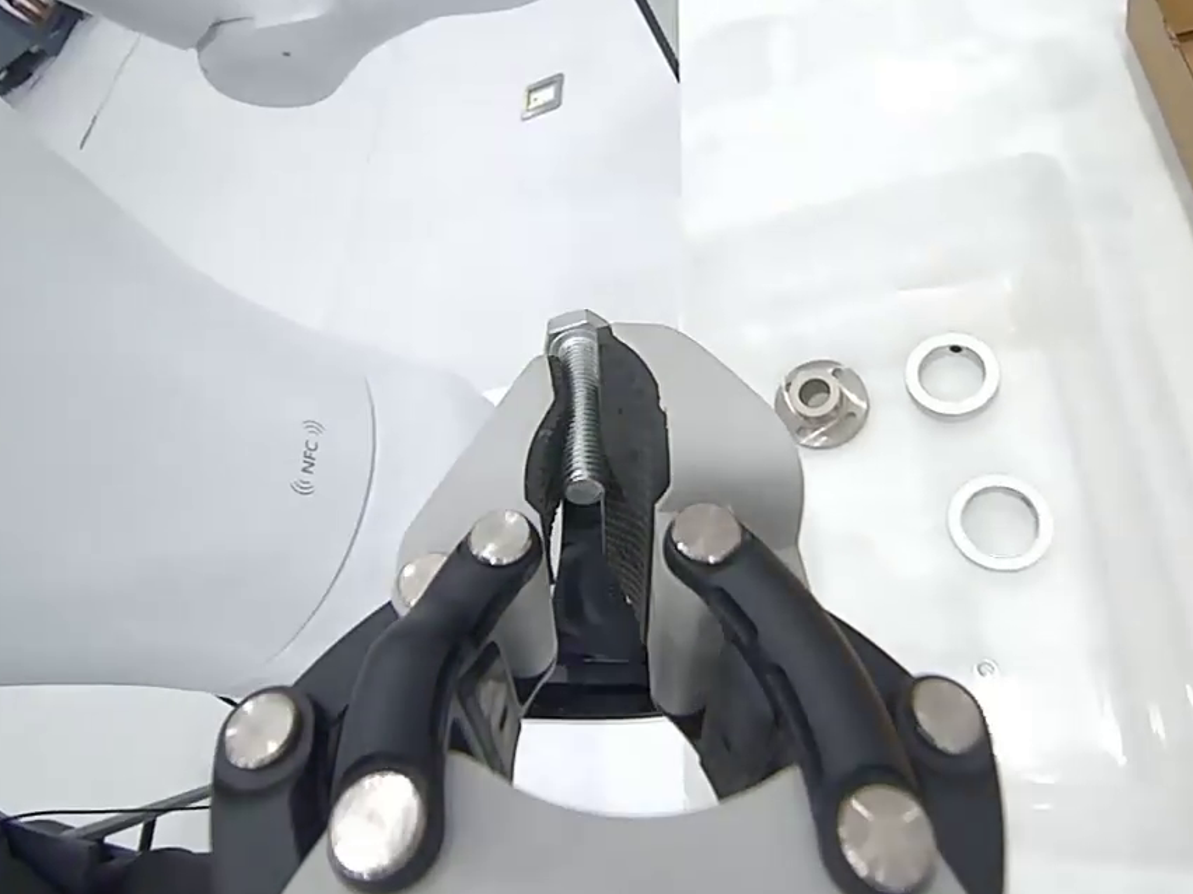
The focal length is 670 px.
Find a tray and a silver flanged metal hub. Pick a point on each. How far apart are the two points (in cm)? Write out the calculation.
Tray: pixel (1123, 739), depth ≈ 29.5 cm
Silver flanged metal hub: pixel (842, 414), depth ≈ 39.4 cm
Gap across the image ≈ 18.1 cm
Depth gap = 39.4 - 29.5 = 9.9 cm
Straight-line distance = sqrt(gap across the image^2 + depth gap^2) = sqrt(18.1^2 + 9.9^2) = 20.6 cm
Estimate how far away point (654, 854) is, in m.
0.057
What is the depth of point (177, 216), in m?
2.164
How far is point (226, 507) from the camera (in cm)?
29.8
